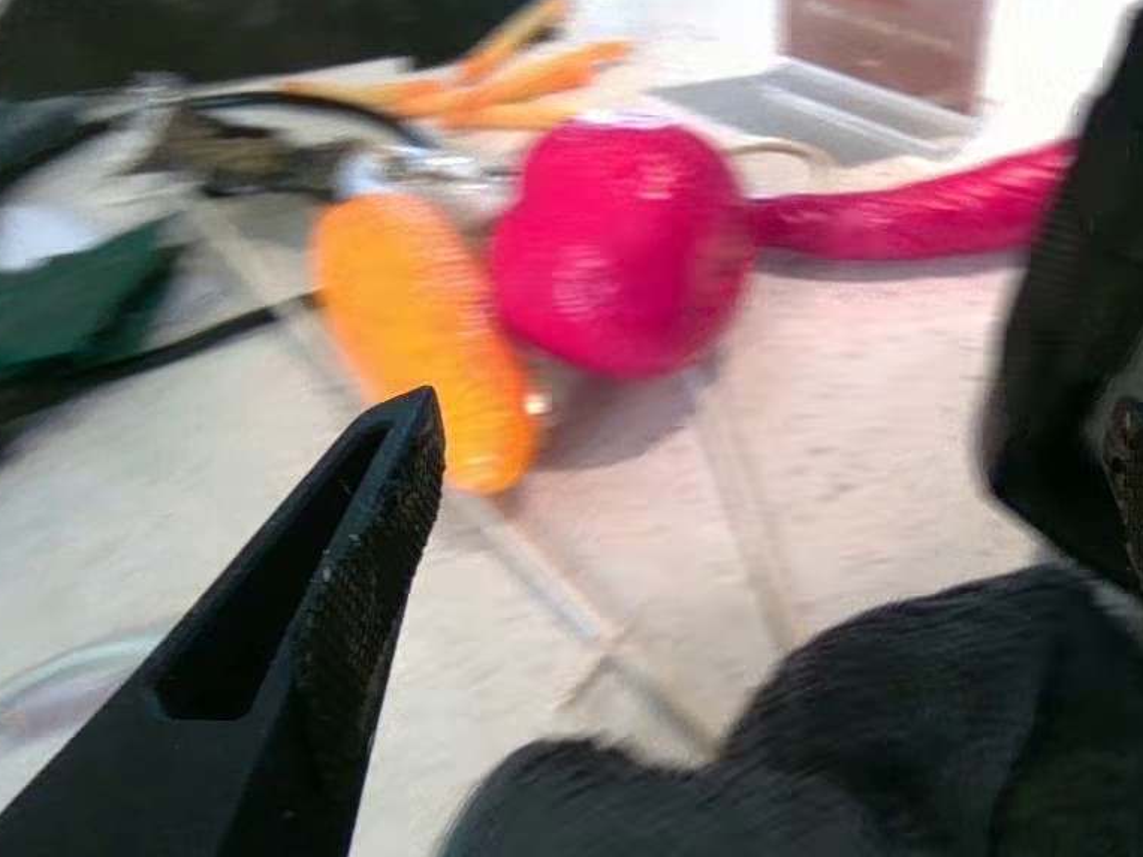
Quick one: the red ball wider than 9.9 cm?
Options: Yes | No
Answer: No
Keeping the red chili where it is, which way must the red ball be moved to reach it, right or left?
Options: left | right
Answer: right
